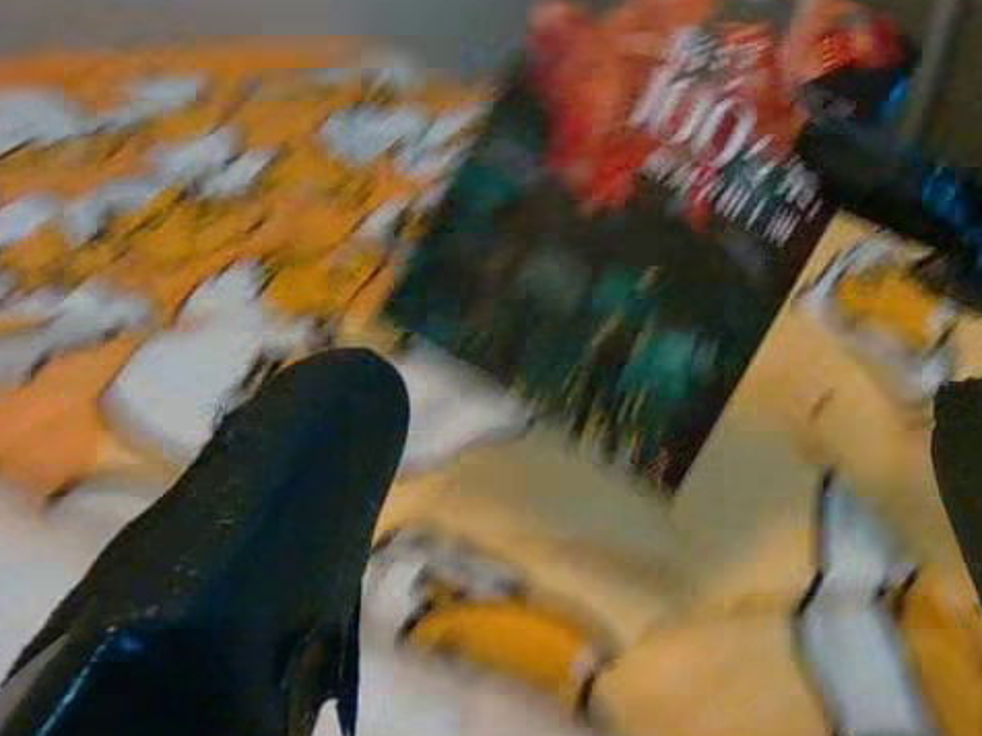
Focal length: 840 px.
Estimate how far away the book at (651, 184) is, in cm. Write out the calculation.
Physical size ≈ 14.5 cm
Endpoints: (500, 99), (802, 270)
Apparent size = √((802 − 500)² + (270 − 99)²) = 347 px
Depth = focal length × physical size ÷ apparent size = 840 × 14.5 ÷ 347 = 35.1 cm
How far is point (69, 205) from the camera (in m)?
0.764
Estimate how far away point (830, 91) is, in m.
0.334
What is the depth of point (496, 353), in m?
0.352
